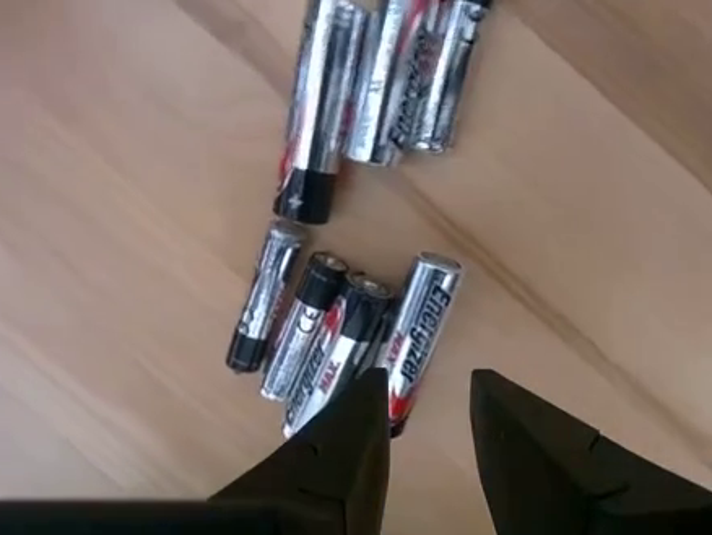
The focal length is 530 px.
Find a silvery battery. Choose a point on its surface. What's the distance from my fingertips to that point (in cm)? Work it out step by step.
Where the fingertips would meet: pixel (441, 390), depth ≈ 11.0 cm
Silvery battery: pixel (397, 47), depth ≈ 11.4 cm
Ahead = object depth − fingertip depth = 11.4 − 11.0 = 0.4 cm
Right of the fingertips ≈ -0.9 cm
Down from the fingertips ≈ -7.3 cm
Total distance = √(ahead² + right² + down²) = √(0.4² + (-0.9)² + (-7.3)²) = 7.4 cm
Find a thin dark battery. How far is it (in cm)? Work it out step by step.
Pixel: (308, 168)
Opposite edges: (292, 105), (346, 115)
Size in pixels = √((346 − 292)² + (115 − 105)²) = 55 px
Real size ≈ 1.3 cm
Depth = focal length × real size / size in pixels = 530 × 1.3 / 55 = 12.5 cm
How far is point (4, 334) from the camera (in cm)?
17.6
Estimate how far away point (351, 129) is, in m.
0.120
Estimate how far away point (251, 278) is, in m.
0.148
